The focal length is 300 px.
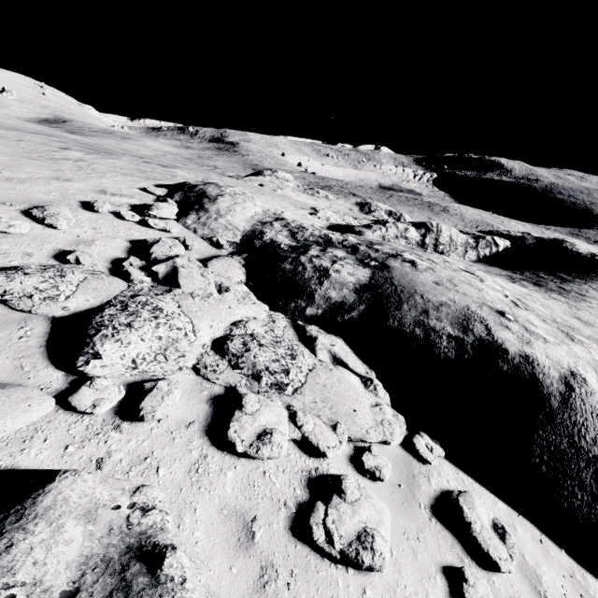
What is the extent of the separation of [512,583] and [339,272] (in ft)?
20.0

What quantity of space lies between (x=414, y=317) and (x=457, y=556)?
13.2ft

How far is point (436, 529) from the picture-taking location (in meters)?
4.24

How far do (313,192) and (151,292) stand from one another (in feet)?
112

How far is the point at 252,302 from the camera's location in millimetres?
6715

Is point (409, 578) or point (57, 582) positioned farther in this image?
point (409, 578)

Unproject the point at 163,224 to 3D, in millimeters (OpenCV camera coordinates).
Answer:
(-3762, -2055, 8273)

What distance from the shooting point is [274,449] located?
3846 mm

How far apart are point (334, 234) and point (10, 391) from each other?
8990 mm

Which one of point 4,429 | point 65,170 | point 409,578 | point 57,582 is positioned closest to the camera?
point 57,582

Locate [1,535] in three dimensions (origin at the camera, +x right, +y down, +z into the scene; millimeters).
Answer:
(-2066, 1645, 2076)

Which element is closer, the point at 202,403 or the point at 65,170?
the point at 202,403

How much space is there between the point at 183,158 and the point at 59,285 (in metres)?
67.5

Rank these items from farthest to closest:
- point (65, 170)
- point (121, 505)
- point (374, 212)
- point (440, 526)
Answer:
point (374, 212) → point (65, 170) → point (440, 526) → point (121, 505)

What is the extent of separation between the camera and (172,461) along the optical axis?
11.2 ft

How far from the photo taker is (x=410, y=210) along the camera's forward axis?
43.9 m

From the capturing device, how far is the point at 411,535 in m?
3.98

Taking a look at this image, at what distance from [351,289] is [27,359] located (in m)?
5.99

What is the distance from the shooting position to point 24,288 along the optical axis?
14.1 ft

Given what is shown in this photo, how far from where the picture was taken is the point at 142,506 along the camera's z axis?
2.54m

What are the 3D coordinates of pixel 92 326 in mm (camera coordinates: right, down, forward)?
(-2844, 379, 4109)

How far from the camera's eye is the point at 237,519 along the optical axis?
3.21 m

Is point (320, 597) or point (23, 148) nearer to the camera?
point (320, 597)
